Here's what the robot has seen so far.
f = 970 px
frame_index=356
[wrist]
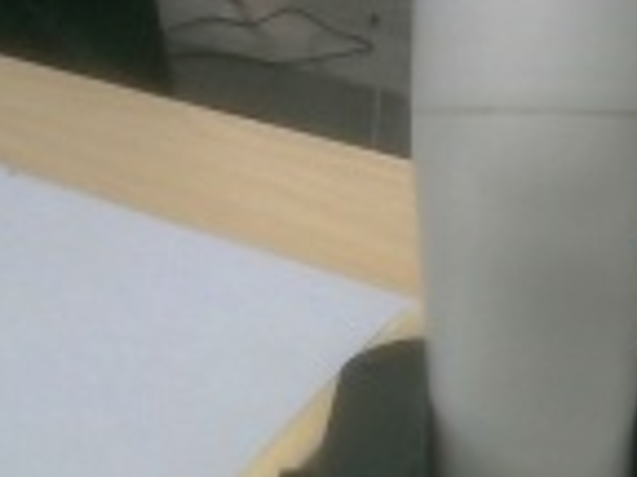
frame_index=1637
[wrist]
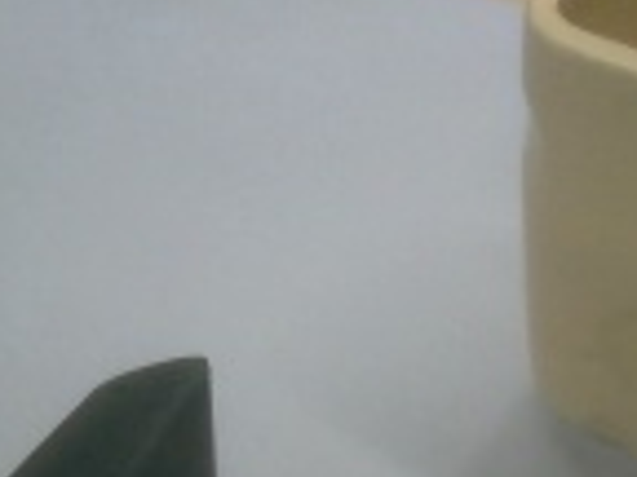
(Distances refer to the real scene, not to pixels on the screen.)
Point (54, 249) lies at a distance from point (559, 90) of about 204 millimetres.
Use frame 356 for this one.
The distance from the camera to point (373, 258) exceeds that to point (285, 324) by 54 millimetres.
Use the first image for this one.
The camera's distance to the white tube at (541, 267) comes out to 80 millimetres.
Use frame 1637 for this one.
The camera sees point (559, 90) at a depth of 174 millimetres.
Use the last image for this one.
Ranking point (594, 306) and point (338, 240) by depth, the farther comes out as point (338, 240).
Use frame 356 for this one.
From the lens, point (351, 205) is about 384 millimetres away.
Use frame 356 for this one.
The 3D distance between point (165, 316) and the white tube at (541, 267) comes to 242 millimetres.
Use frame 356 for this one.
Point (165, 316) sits 312 millimetres from the camera.
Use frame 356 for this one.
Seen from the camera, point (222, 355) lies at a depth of 293 millimetres.
